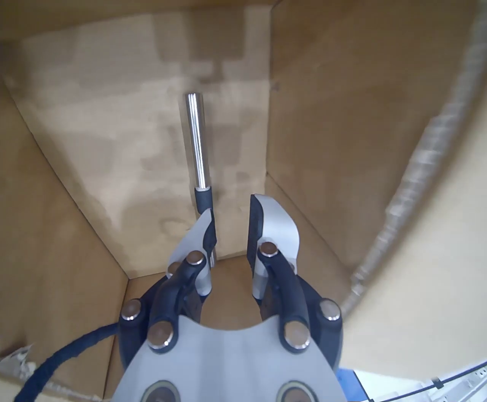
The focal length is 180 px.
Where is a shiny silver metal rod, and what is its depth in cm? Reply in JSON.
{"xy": [193, 99], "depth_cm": 14.7}
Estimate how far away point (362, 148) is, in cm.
8.4
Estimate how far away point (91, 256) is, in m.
0.205
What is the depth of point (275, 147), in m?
0.183
